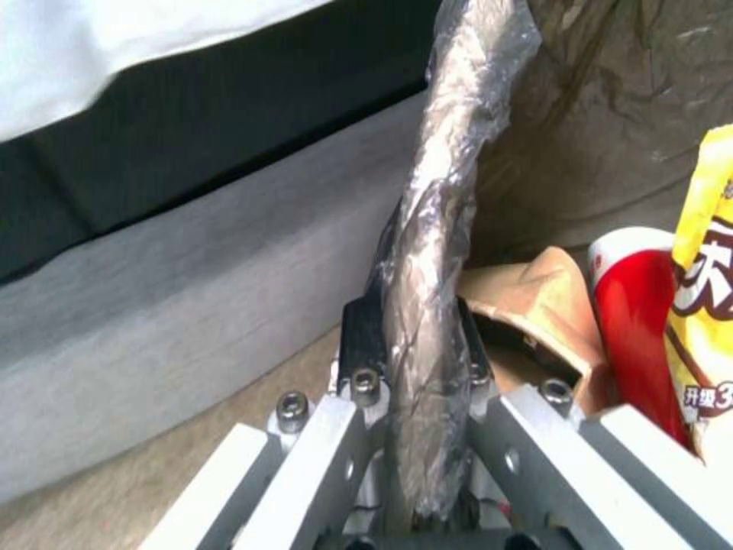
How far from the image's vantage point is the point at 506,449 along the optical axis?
86 millimetres
